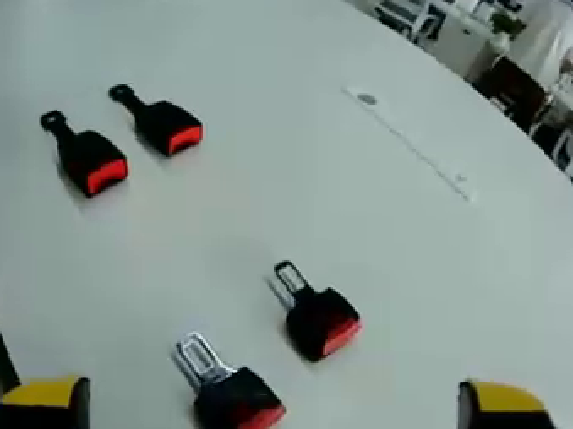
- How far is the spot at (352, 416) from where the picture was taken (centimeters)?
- 25 centimeters
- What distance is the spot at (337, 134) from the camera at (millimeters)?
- 527 millimeters
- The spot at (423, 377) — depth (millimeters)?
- 294 millimeters
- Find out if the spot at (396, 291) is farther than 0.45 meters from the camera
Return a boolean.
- false
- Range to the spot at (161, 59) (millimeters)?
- 528 millimeters
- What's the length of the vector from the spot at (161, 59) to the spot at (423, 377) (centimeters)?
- 58 centimeters
